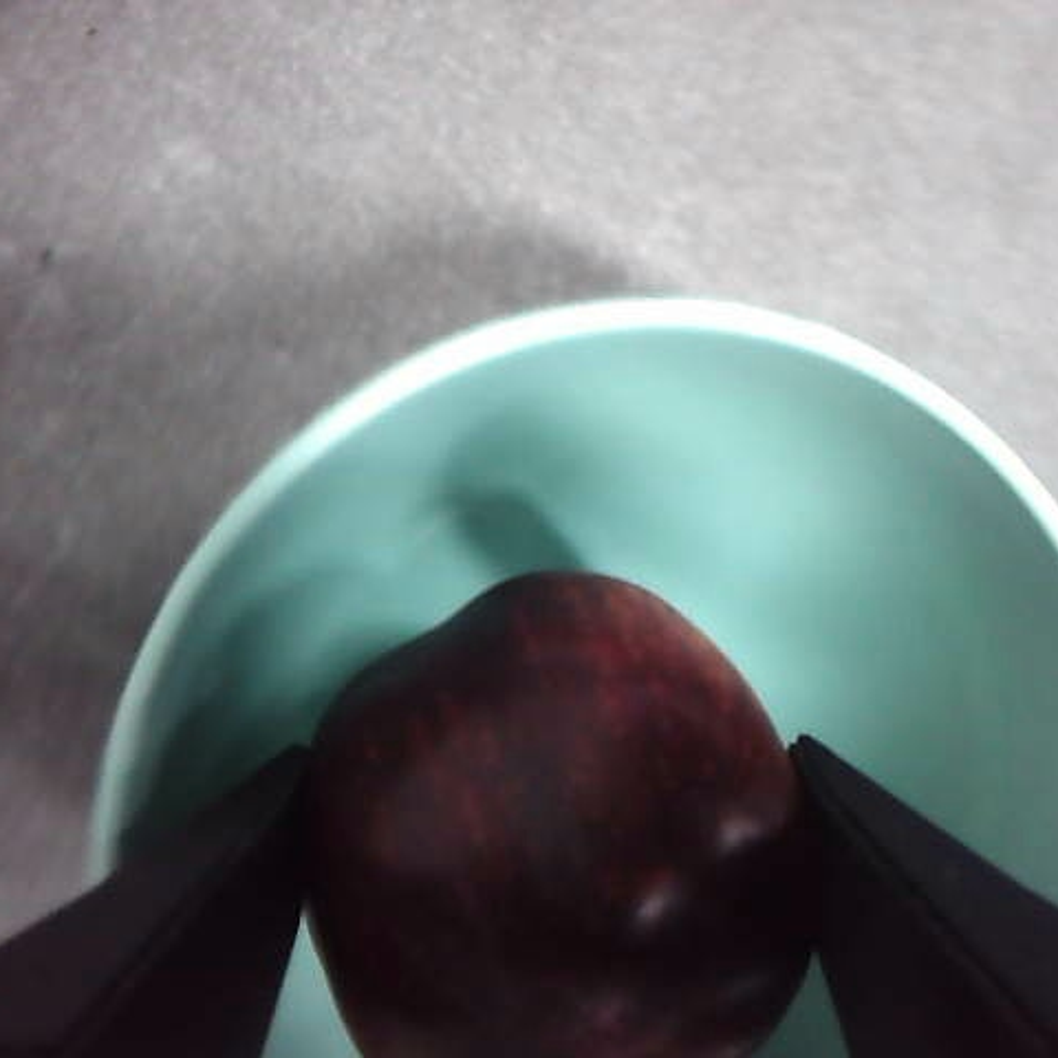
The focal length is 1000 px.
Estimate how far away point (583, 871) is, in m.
0.097
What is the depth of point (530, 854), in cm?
9.8
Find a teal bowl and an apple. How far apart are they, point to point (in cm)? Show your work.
Teal bowl: pixel (728, 457), depth ≈ 14.0 cm
Apple: pixel (563, 860), depth ≈ 9.7 cm
Difference in the image plane ≈ 4.8 cm
Depth difference = 14.0 − 9.7 = 4.3 cm
Straight-line distance = √(difference in the image plane² + depth difference²) = √(4.8² + 4.3²) = 6.4 cm
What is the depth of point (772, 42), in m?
0.172
